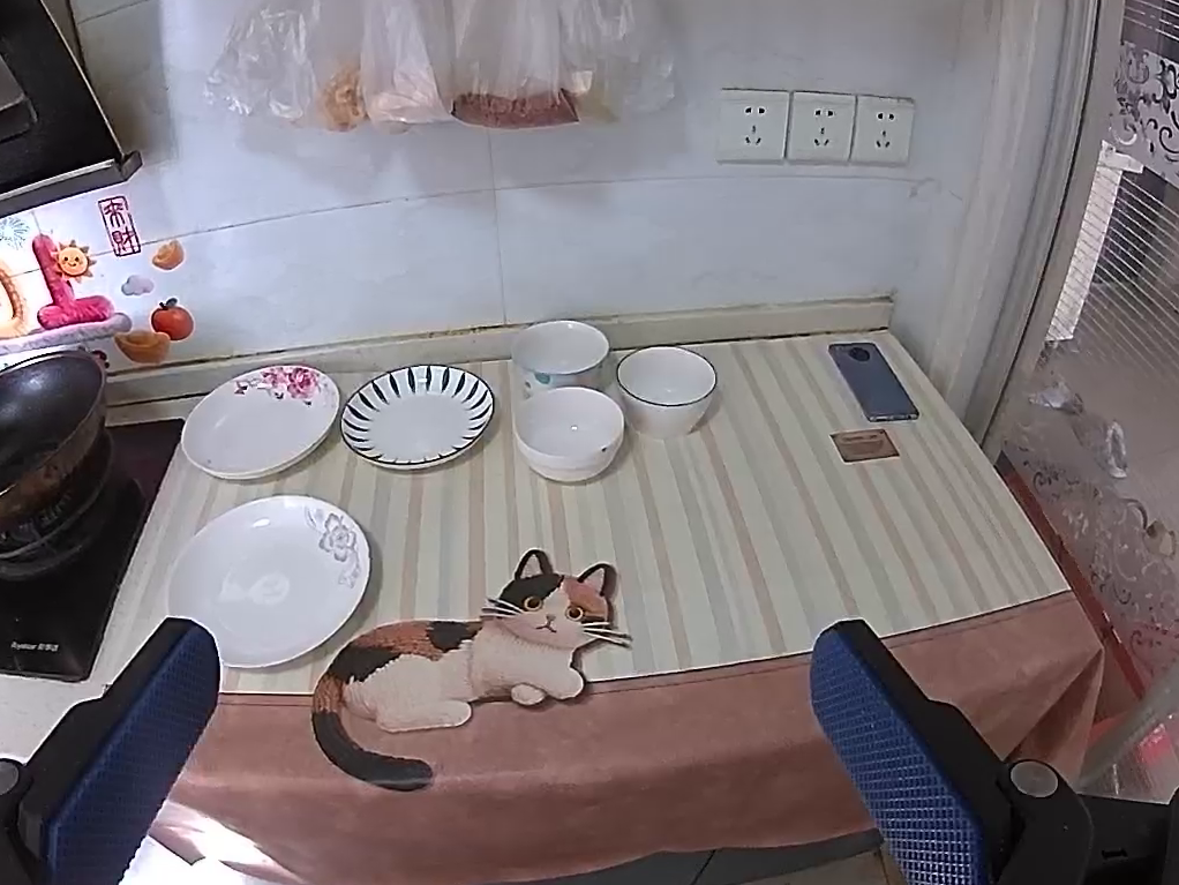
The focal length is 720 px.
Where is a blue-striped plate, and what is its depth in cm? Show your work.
Location: (418, 418)
Opposite edges: (342, 418), (493, 418)
Size in pixels = 493 - 342 = 151 px
Actual size ~ 19.1 cm
Distance from the camera = focal length * actual size / size in pixels = 720 * 19.1 / 151 = 91.1 cm
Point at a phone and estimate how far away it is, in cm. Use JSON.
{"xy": [871, 382], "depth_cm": 86.1}
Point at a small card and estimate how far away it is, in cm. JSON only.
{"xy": [863, 445], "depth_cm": 77.8}
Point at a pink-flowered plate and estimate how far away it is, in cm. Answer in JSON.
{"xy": [258, 422], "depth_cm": 90.7}
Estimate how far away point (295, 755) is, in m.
0.545
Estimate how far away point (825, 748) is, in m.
0.525
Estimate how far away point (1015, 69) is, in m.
0.602
